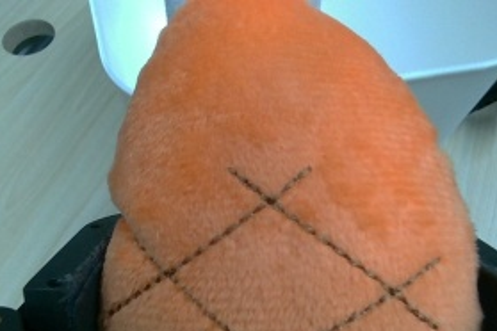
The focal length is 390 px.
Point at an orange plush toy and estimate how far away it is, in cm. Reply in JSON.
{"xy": [293, 306], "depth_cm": 5.9}
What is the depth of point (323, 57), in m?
0.068
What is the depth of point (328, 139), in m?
0.063
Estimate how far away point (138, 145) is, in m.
0.068
